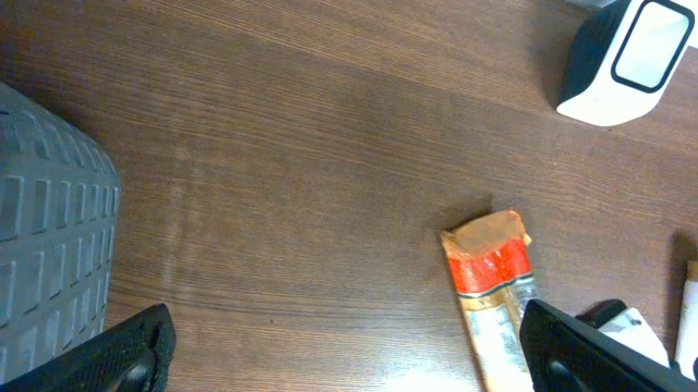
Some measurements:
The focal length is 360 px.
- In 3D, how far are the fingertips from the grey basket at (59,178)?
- From the end effector fingertips to the grey basket at (59,178) it is 186mm.
